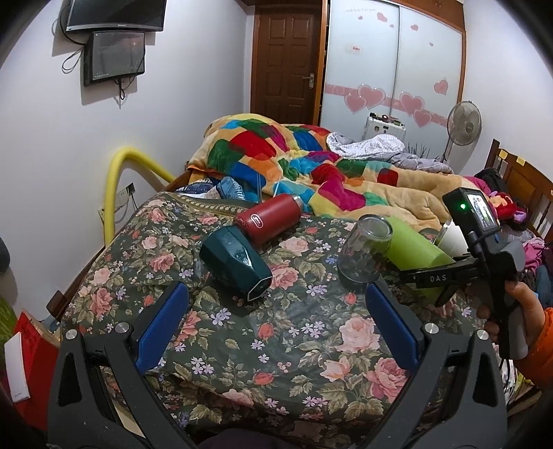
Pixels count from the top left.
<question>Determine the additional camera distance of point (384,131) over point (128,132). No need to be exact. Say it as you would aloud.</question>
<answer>Six hundred six millimetres.</answer>
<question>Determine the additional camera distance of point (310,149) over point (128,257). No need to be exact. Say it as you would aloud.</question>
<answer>Six hundred thirty-eight millimetres.</answer>
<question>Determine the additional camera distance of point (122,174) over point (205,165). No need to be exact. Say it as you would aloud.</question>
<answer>Two hundred twenty-three millimetres.</answer>
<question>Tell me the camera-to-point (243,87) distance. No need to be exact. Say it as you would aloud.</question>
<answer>Two thousand four hundred twenty-six millimetres.</answer>
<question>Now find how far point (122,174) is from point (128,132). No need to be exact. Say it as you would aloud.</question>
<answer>Two hundred sixty-five millimetres.</answer>
